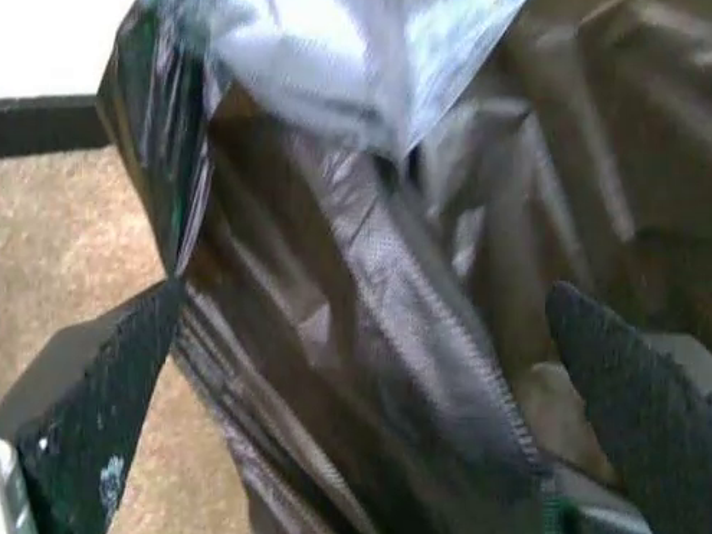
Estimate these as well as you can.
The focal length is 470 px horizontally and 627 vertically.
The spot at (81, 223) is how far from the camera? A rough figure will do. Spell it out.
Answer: Four hundred twenty-six millimetres.
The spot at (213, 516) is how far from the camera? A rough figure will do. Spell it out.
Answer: Three hundred fifty-two millimetres.
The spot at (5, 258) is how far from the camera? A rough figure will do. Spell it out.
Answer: Three hundred ninety-three millimetres.
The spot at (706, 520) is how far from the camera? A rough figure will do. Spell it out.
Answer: Seventy-seven millimetres.
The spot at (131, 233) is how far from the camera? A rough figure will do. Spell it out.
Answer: Four hundred thirty-four millimetres.
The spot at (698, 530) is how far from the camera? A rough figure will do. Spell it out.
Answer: Seventy-eight millimetres.
